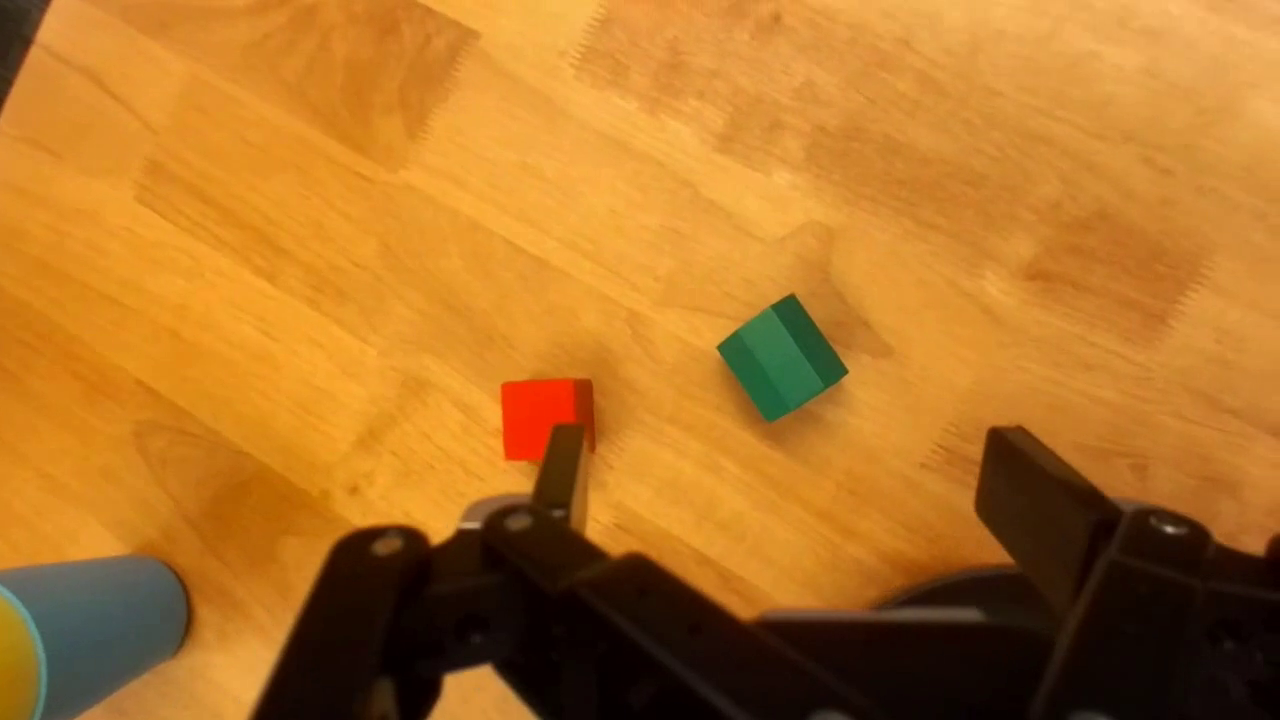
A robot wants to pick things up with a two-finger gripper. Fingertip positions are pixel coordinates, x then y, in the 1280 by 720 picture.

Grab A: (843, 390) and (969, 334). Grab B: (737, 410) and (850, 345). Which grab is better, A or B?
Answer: B

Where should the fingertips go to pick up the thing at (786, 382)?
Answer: [[721, 399], [842, 319]]

